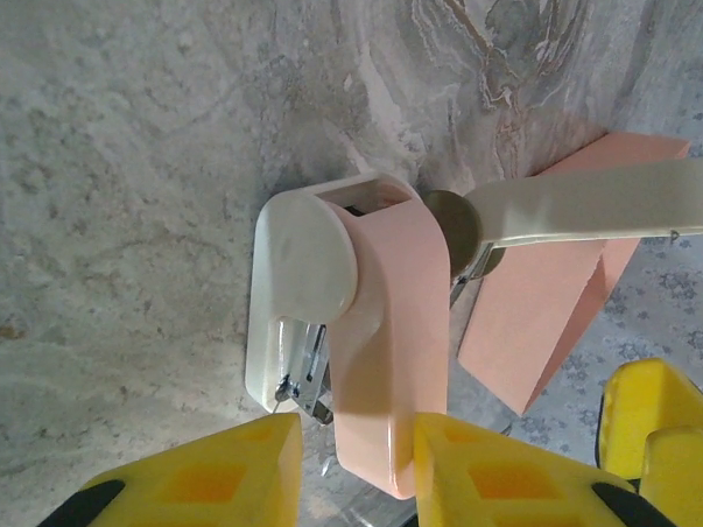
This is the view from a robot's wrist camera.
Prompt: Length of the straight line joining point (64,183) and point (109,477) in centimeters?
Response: 4.2 cm.

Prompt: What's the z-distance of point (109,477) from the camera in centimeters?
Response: 6.4 cm.

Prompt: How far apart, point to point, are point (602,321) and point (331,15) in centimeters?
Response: 71.2 cm.

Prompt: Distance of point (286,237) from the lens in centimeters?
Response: 8.4 cm.

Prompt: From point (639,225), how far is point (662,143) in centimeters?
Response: 21.2 cm.

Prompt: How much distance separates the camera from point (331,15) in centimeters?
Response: 8.3 cm.

